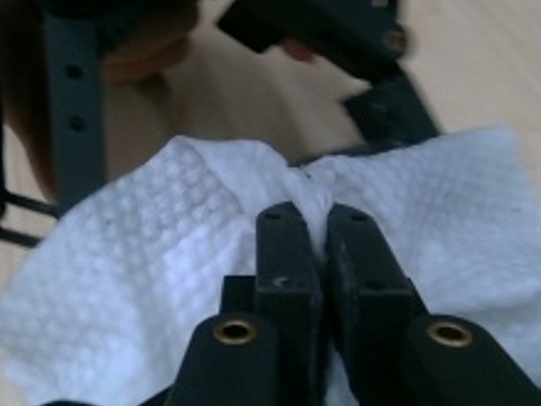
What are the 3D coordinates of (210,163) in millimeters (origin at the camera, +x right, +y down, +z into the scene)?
(-11, -7, 94)

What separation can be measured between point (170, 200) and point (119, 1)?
1.88 inches

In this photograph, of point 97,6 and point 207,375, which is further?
point 97,6

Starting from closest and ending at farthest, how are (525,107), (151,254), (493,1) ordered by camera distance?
1. (151,254)
2. (525,107)
3. (493,1)

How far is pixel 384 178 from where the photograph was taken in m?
0.102

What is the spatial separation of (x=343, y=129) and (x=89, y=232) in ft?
0.373

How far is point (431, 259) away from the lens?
10.1cm

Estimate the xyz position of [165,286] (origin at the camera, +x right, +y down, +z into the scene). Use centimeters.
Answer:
(-1.8, 1.4, 9.1)

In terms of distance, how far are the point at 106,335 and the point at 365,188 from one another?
5.3cm

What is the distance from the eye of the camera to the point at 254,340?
6.5 centimetres

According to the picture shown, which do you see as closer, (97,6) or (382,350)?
(382,350)

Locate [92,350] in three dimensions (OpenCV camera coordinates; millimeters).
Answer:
(-31, 25, 91)

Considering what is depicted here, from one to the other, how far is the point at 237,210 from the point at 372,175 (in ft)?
0.090

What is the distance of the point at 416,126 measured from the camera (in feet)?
0.447

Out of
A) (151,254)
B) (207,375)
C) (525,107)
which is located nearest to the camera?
(207,375)

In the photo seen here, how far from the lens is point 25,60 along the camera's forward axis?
116mm

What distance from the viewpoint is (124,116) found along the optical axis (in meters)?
0.192

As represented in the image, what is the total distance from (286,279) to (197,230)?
25mm

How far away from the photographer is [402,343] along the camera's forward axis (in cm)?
6.9

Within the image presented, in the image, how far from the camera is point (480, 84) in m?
0.194

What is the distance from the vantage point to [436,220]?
10.8 cm

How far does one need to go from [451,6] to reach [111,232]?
187 mm

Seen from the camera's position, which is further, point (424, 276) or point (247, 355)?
point (424, 276)
